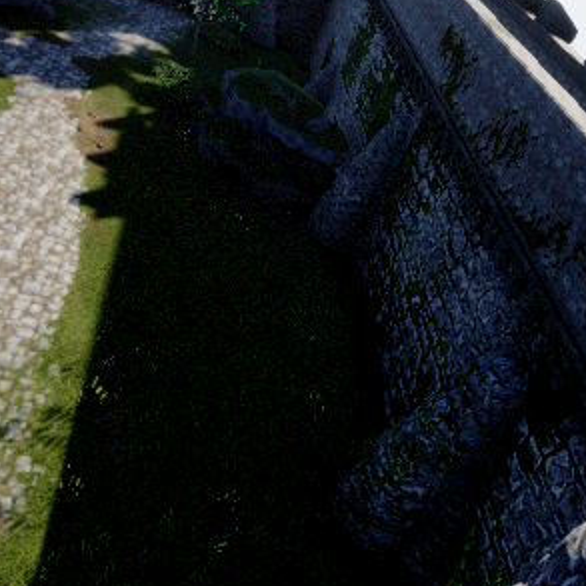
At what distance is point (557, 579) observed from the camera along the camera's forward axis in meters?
5.65

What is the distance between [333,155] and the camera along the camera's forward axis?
27.9 m

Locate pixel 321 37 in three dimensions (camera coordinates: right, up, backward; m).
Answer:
(2.32, 16.82, -43.75)

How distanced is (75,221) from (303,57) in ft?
94.9

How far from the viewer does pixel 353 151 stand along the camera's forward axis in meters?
29.9

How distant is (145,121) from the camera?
94.1ft

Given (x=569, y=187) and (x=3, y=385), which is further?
(x=3, y=385)

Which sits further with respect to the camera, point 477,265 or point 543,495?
point 477,265

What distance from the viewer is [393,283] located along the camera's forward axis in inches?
840

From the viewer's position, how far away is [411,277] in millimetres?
20009

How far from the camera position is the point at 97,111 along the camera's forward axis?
91.9 feet

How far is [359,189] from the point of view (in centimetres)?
2456

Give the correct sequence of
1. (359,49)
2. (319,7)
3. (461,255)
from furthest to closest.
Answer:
(319,7) → (359,49) → (461,255)

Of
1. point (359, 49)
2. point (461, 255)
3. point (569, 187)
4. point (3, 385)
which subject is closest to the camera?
point (569, 187)

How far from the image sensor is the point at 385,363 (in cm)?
2039

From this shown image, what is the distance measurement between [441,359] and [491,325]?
2.41 meters

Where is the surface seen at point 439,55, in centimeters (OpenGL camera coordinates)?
(492, 779, -2086)

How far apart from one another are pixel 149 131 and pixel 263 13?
17.9 meters

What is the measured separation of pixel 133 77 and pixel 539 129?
22.1m

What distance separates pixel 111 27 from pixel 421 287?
78.6 feet

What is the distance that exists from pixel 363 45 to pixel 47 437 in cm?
2505

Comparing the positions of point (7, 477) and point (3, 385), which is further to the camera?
point (3, 385)

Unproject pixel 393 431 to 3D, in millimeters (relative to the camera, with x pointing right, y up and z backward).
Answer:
(2456, -3296, -14934)
